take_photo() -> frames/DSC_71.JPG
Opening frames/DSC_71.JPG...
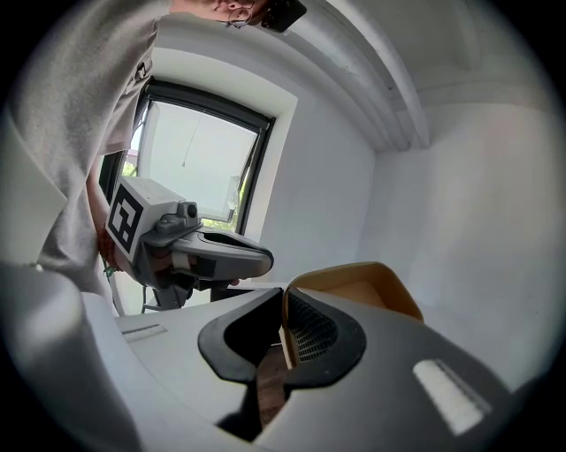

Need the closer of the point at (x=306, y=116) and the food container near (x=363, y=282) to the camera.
food container near (x=363, y=282)

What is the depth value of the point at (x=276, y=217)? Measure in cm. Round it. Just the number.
65

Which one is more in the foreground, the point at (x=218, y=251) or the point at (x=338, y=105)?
point at (x=218, y=251)

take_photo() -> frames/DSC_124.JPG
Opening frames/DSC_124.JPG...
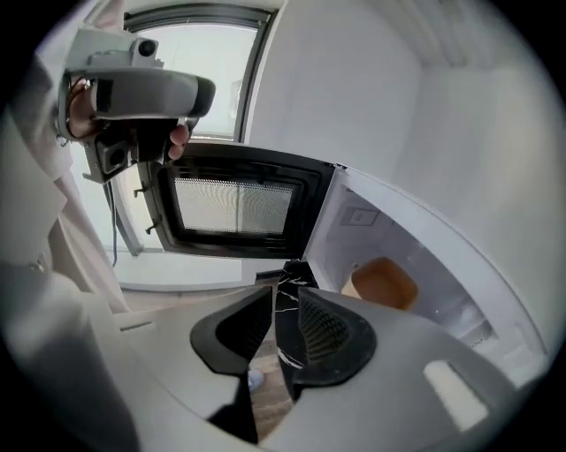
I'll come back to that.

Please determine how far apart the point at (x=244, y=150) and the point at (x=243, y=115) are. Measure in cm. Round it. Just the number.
63

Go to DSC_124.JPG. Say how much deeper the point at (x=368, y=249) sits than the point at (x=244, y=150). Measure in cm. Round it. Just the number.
18

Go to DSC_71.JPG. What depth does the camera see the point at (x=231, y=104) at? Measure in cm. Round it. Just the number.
63

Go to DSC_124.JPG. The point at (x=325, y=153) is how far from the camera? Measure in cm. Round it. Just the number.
55

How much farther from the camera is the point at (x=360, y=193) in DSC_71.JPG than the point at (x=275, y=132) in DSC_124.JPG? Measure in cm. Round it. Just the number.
58

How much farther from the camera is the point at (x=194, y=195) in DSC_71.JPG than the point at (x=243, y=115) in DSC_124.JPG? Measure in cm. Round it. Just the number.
34

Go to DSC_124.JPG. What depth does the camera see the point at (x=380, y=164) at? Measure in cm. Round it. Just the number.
69

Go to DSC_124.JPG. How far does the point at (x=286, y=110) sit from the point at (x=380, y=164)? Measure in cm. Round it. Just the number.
66

